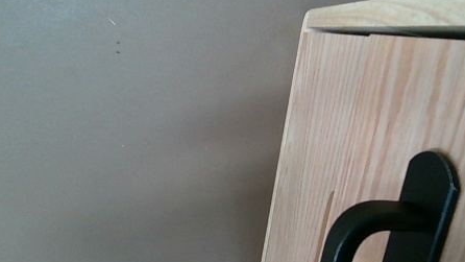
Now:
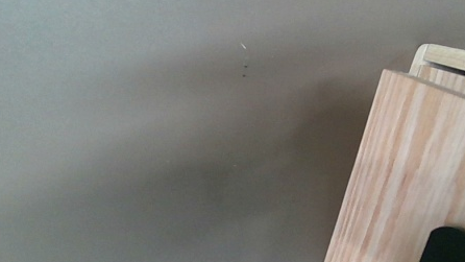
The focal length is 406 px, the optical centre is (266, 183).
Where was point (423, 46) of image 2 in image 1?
[308, 12]
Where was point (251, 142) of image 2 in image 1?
[136, 121]
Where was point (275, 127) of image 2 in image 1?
[159, 105]
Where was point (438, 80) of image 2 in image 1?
[312, 43]
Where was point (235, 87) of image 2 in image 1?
[108, 63]
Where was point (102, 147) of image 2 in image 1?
out of view
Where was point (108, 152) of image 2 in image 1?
out of view
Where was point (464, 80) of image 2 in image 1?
[325, 36]
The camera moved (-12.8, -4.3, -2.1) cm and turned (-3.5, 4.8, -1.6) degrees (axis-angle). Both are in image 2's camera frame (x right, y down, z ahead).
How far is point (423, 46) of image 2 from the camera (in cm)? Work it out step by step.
In image 1: (308, 12)
Lens distortion: small
Corrected for the turn = (308, 12) rotated by (3.5, -4.8, 1.6) degrees = (280, -16)
Parallax in x = 280 - 423 = -143 px
Pixels from centre = 280 - 266 = 14 px
Depth = (focal length × move right - pixels from centre × move ahead) / parallax = (406 × (-12.8) - 14 × (-2.1)) / (-143) = (-5196.8 - (-29.4)) / (-143) = -5167.4 / (-143) = 36.1 cm
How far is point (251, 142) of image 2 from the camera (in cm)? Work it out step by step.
In image 1: (136, 121)
Lens distortion: small
Corrected for the turn = (136, 121) rotated by (3.5, -4.8, 1.6) degrees = (98, 89)
Parallax in x = 98 - 251 = -153 px
Pixels from centre = 98 - 266 = -168 px
Depth = (focal length × move right - pixels from centre × move ahead) / parallax = (406 × (-12.8) - (-168) × (-2.1)) / (-153) = (-5196.8 - 352.8) / (-153) = -5549.6 / (-153) = 36.3 cm
